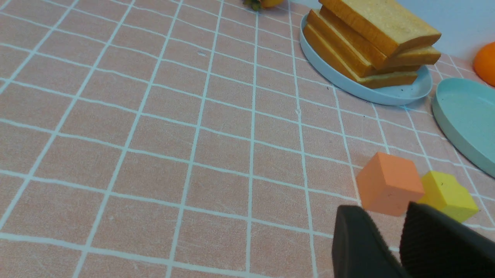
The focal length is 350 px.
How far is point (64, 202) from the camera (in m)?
0.226
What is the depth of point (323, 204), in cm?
31.8
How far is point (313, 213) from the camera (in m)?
0.304
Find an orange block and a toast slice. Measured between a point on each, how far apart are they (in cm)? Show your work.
Orange block: at (387, 194), depth ≈ 28.7 cm
Toast slice: at (404, 77), depth ≈ 44.2 cm
Gap in the image plane ≈ 14.9 cm
Depth gap = 44.2 - 28.7 = 15.5 cm
Straight-line distance = √(gap in the image plane² + depth gap²) = √(14.9² + 15.5²) = 21.5 cm
